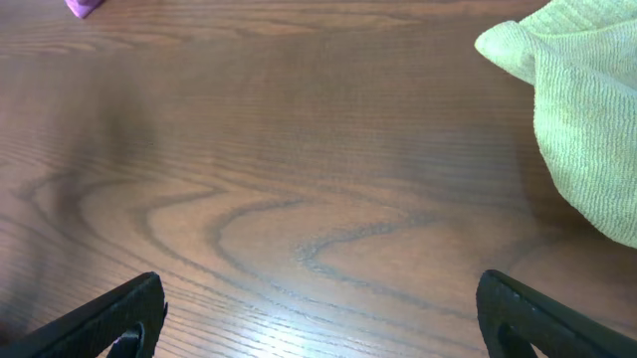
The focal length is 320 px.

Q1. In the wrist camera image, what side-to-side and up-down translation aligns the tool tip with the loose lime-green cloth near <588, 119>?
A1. 15.3 centimeters to the right and 2.6 centimeters up should do it.

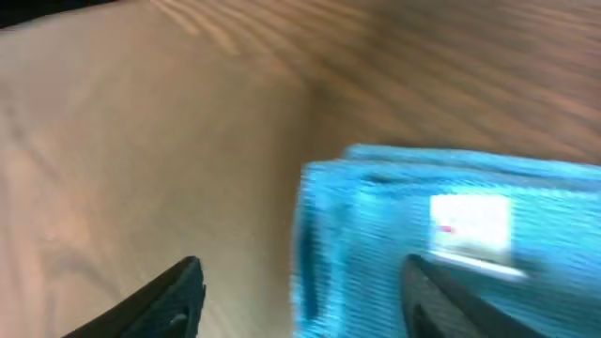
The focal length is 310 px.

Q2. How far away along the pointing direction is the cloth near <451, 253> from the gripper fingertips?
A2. Still 0.5 centimeters.

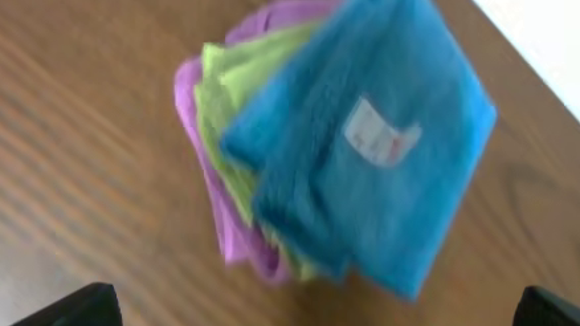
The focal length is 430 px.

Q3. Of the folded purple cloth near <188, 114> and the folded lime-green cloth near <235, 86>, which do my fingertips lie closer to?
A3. The folded lime-green cloth.

